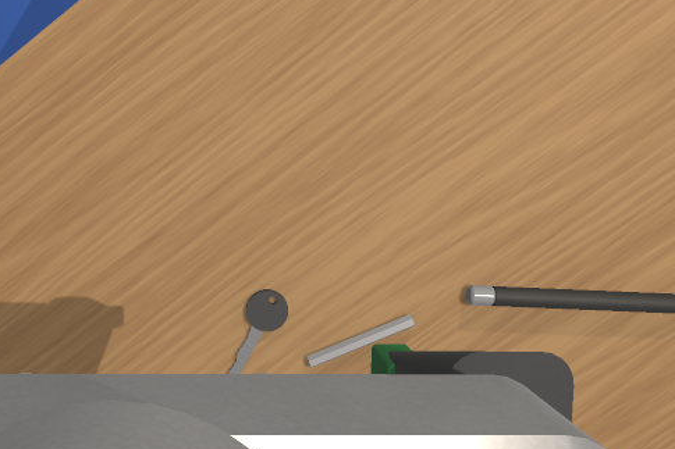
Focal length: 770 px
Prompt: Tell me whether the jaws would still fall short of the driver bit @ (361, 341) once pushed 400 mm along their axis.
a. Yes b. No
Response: b.

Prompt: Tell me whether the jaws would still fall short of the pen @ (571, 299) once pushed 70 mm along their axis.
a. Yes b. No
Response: a.

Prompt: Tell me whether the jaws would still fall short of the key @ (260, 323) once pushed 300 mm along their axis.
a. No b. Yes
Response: a.

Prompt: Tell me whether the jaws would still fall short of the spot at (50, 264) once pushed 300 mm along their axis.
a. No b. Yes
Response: a.

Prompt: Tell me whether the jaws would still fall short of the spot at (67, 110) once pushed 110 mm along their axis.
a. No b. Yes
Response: b.

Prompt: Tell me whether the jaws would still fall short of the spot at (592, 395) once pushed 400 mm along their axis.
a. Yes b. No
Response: b.

